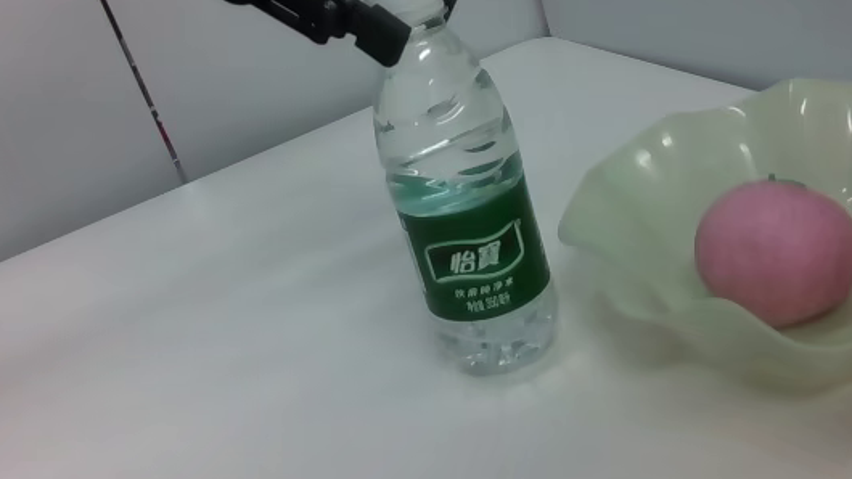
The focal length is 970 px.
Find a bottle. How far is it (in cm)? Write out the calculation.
Pixel: (446, 139)
Opposite edges: (390, 187), (519, 152)
Apparent size = sqrt((519 - 390)**2 + (187 - 152)**2) = 134 px
True size ~ 5.8 cm
Distance from the camera = focal length * true size / apparent size = 970 * 5.8 / 134 = 42.0 cm
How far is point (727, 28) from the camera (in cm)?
66.7
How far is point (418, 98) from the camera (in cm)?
40.2
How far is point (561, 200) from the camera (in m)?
0.596
